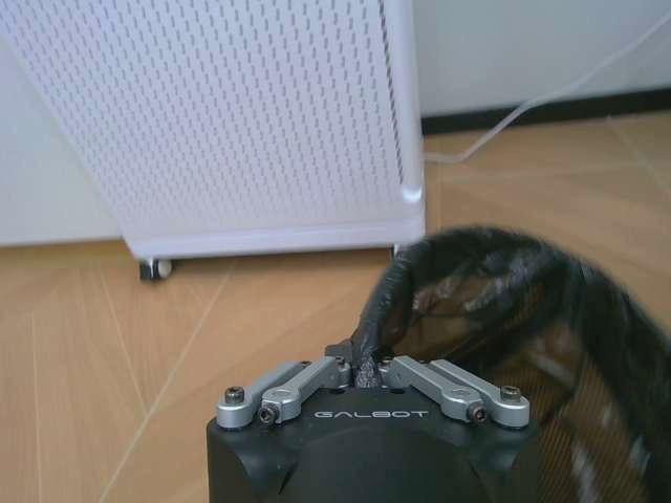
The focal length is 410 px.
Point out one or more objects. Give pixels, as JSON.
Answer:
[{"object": "trash bin", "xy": [524, 315]}]

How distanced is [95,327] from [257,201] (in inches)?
15.41

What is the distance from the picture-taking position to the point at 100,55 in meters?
0.552

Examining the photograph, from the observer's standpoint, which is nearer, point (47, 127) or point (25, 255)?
point (47, 127)

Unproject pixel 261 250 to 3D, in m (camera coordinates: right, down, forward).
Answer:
(-0.133, -0.014, 0.729)

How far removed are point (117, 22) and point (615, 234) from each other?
0.802 m

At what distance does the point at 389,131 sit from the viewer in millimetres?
554

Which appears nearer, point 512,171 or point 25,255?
point 512,171

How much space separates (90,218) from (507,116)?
3.210ft

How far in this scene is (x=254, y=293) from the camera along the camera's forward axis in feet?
2.426

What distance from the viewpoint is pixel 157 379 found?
625 mm

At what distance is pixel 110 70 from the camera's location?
0.565 meters

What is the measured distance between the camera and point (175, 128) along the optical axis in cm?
60.3

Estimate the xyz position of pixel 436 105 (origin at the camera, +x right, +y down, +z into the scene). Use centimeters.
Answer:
(25.4, -39.3, 105.1)

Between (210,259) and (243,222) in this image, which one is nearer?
(243,222)

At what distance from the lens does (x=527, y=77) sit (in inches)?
38.16

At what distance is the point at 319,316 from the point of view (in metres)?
0.666

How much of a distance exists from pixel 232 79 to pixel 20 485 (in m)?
0.592
